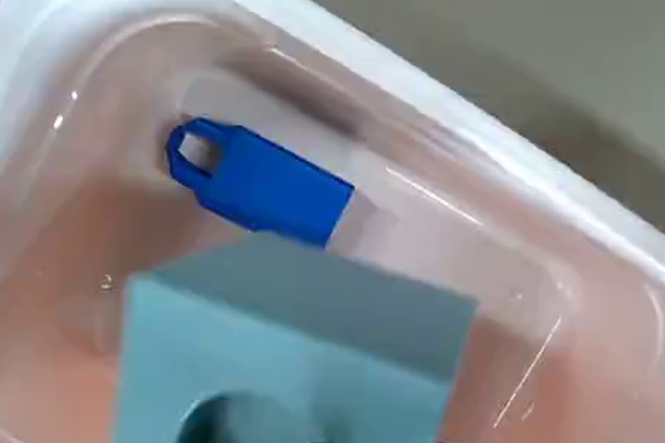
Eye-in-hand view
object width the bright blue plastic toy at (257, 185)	5 centimeters
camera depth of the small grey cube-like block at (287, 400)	15 centimeters
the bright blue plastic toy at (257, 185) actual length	10 centimeters
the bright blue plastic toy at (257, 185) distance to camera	31 centimeters
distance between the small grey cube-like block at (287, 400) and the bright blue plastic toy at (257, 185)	19 centimeters
